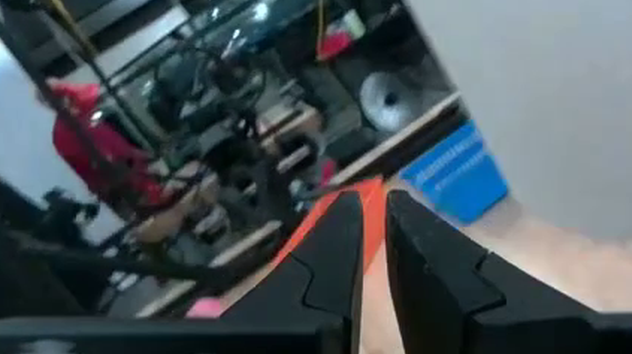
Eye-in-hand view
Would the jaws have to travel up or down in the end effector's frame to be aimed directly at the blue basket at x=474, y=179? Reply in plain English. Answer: For pointing at the blue basket at x=474, y=179, the required vertical shift in the tool frame is down.
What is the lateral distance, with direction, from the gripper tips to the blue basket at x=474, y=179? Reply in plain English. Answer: The side-to-side move that centers the gripper on the blue basket is 13.5 centimetres right.
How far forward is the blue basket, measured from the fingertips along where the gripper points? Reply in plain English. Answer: Moving straight along its axis, the tool tip reaches the level of the blue basket after 36.9 centimetres.
